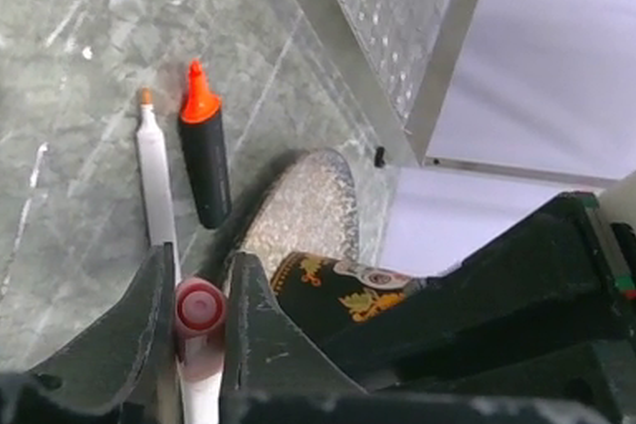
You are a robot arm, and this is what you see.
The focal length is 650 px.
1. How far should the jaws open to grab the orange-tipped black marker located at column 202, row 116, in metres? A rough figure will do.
0.02m
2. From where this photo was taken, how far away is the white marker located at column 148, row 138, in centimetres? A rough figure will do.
30cm
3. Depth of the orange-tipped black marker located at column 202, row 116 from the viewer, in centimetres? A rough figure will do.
33cm
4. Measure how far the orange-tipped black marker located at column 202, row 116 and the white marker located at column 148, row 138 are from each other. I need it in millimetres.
39mm
